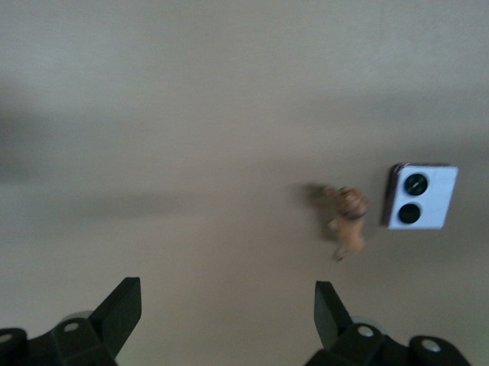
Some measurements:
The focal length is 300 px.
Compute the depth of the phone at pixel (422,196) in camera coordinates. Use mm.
Approximately 366 millimeters.
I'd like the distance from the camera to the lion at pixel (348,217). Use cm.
The lion at pixel (348,217) sits about 32.0 centimeters away.
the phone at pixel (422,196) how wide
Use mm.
81 millimeters
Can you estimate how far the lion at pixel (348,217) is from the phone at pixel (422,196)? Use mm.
That's roughly 119 millimeters.
